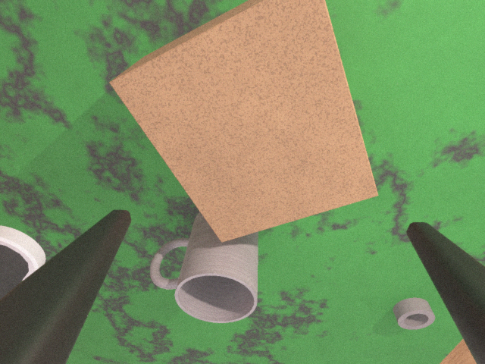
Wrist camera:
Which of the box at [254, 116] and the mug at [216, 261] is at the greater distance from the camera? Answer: mug
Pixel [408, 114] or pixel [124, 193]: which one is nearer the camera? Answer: pixel [408, 114]
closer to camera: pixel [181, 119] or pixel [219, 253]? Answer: pixel [181, 119]
